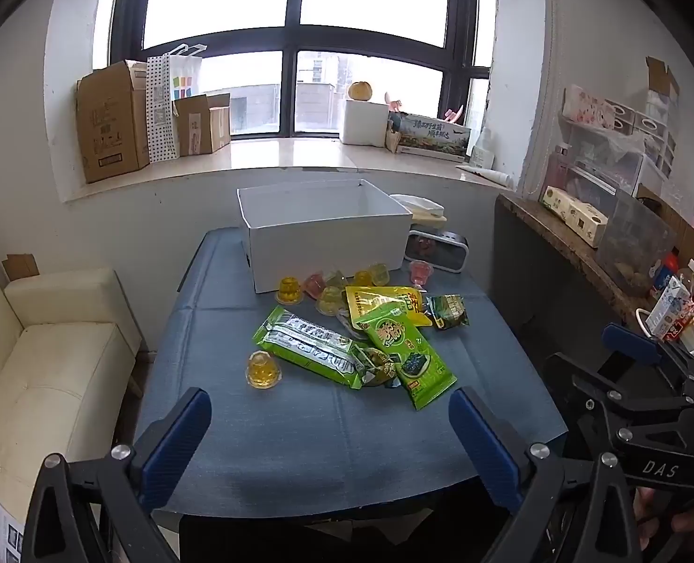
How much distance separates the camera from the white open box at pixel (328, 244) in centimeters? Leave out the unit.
46.9
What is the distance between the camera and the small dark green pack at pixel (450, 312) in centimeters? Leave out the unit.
44.2
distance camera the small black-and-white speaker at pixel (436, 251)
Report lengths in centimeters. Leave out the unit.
57.0
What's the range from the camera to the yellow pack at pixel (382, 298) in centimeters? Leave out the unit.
44.6
